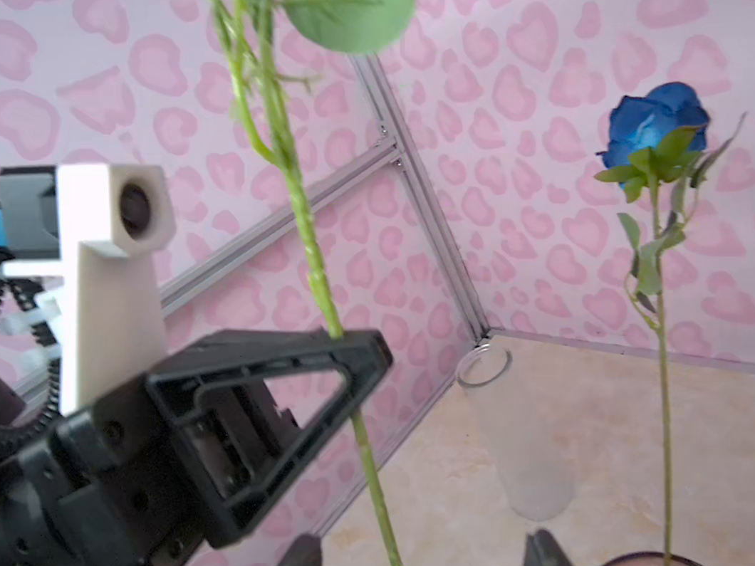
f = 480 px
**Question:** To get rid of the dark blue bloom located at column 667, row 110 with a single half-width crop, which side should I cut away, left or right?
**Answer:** Right

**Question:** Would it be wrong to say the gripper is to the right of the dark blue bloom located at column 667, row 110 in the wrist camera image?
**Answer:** Yes

